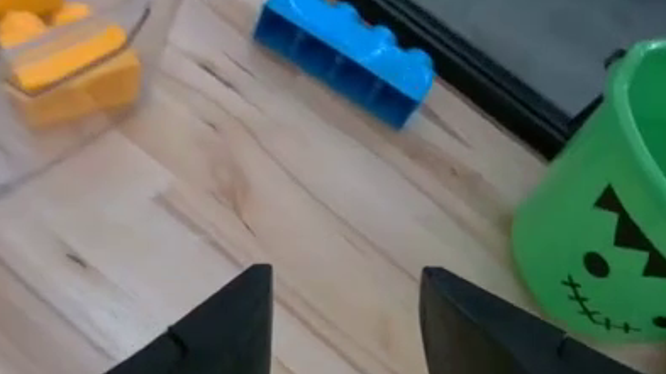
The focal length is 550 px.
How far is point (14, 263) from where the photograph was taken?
10.08 inches

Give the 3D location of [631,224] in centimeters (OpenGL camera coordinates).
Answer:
(14.8, -1.9, -28.5)

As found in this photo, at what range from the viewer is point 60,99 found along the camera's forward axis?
0.255m

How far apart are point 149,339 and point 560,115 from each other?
1.196 ft

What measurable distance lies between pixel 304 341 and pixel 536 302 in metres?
0.164

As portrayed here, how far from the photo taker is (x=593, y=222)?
0.304 m

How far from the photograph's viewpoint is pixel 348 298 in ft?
1.031

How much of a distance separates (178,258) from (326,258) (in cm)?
8.5

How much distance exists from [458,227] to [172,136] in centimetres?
19.5

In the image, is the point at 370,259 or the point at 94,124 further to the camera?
the point at 370,259

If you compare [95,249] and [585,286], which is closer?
[95,249]

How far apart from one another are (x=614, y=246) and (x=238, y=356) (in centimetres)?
27.7

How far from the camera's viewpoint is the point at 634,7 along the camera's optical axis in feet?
9.329

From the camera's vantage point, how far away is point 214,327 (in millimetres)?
76

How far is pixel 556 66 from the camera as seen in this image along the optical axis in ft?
7.551

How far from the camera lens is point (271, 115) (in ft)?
1.203

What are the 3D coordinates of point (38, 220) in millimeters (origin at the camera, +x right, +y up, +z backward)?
(-150, -17, -271)

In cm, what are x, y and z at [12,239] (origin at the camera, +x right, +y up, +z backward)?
(-15.8, -2.6, -26.1)

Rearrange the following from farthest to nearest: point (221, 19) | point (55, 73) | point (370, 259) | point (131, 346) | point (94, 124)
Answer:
point (221, 19) → point (370, 259) → point (94, 124) → point (131, 346) → point (55, 73)

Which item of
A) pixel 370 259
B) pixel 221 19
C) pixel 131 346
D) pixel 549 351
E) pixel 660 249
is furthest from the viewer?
pixel 221 19

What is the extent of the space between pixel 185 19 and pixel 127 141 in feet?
0.383

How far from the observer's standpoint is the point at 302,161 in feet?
1.166

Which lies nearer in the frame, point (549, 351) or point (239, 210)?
point (549, 351)
